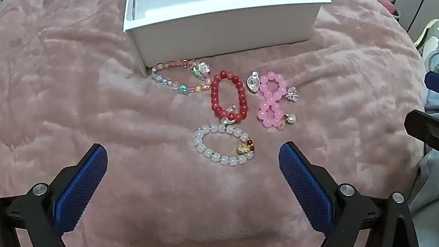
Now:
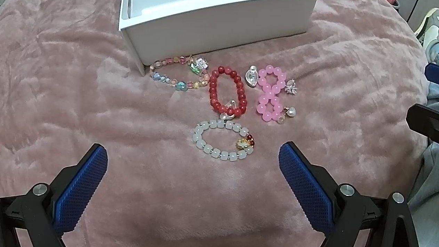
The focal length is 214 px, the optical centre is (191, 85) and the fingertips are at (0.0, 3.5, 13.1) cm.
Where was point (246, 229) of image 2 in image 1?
[245, 233]
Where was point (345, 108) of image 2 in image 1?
[345, 117]
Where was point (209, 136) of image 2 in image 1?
[210, 140]
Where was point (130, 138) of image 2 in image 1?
[130, 140]
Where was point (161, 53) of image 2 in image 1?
[164, 56]
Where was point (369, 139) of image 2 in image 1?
[368, 148]
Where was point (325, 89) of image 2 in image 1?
[326, 97]
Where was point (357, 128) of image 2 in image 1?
[355, 137]
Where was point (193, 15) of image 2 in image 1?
[198, 19]
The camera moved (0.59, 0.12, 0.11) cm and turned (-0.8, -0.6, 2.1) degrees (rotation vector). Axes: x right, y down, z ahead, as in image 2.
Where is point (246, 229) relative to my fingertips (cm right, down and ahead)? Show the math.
In image 1: (245, 233)
Lens distortion: too large to triangulate
Estimated depth ≈ 17.7 cm
Right of the camera ≈ 5.7 cm
Down from the camera ≈ 14.6 cm
From the fingertips = (right, down, depth) - fingertips = (5.7, 14.6, 17.7) - (0.0, 3.5, 13.1) = (5.7, 11.1, 4.6) cm
Between the fingers? no
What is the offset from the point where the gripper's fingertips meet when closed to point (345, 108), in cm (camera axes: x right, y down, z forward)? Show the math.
In image 1: (345, 117)
Lens distortion: too large to triangulate
Estimated depth ≈ 22.7 cm
Right of the camera ≈ 20.4 cm
Down from the camera ≈ 3.0 cm
From the fingertips = (right, down, depth) - fingertips = (20.4, 3.0, 22.7) - (0.0, 3.5, 13.1) = (20.4, -0.5, 9.6) cm
Between the fingers? no
